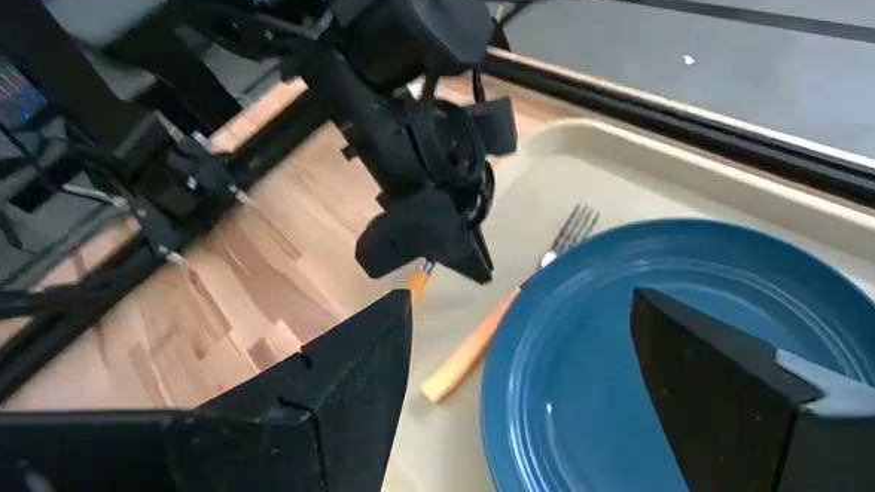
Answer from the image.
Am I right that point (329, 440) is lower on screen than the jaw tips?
Yes.
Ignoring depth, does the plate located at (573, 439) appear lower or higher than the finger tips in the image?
Lower.
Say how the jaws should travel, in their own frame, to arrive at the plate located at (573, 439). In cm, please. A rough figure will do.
Right 5 cm, down 19 cm, forward 15 cm.
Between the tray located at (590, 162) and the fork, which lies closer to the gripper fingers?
The fork.
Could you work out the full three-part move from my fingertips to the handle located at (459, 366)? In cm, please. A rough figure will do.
Left 3 cm, down 18 cm, forward 21 cm.
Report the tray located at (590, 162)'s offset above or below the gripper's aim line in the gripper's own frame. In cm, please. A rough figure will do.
Down 5 cm.
